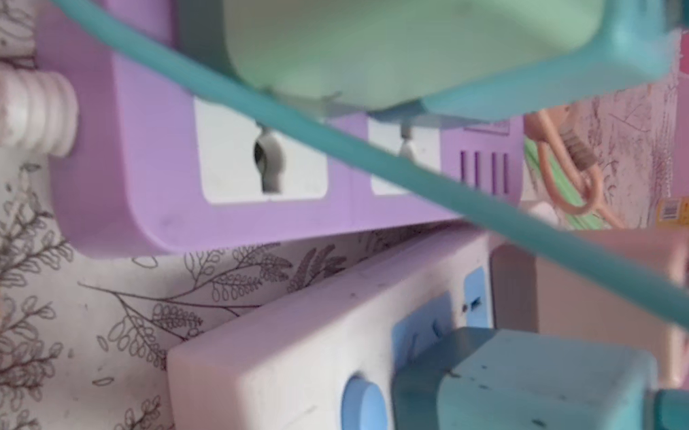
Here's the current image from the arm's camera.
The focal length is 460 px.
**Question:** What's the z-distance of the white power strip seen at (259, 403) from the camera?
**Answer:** That's 3.4 inches.

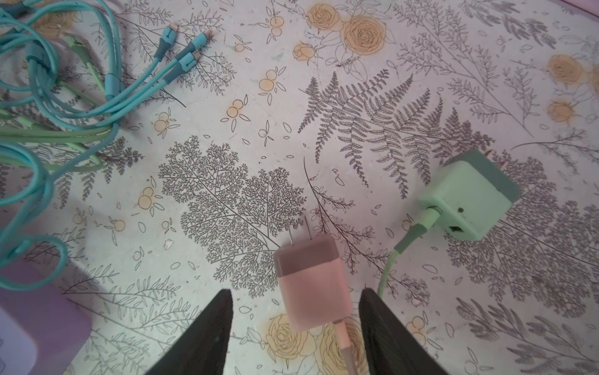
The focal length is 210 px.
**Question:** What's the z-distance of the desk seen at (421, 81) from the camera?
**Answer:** That's 7.2 inches.

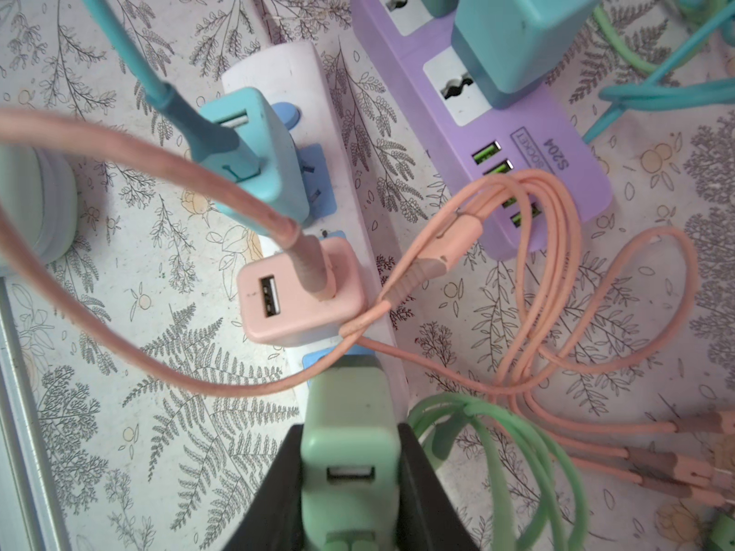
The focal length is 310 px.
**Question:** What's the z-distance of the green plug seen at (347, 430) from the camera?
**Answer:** That's 3.1 inches.

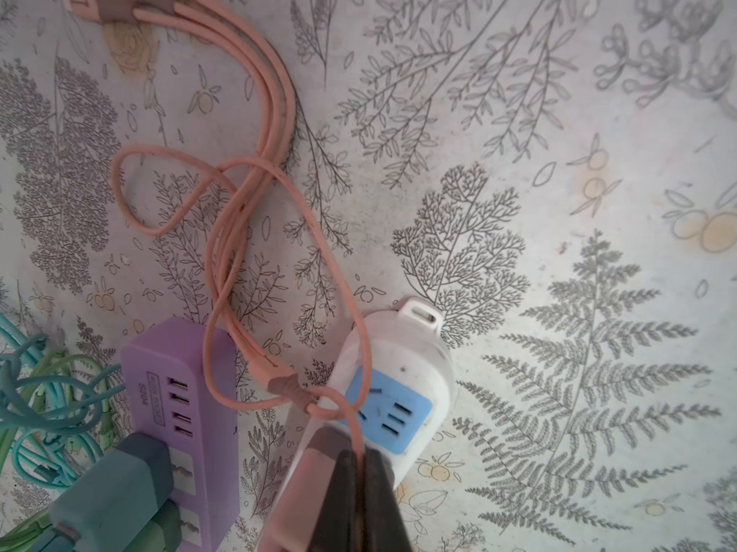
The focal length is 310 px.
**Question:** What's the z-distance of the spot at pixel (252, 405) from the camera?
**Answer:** That's 6.1 inches.

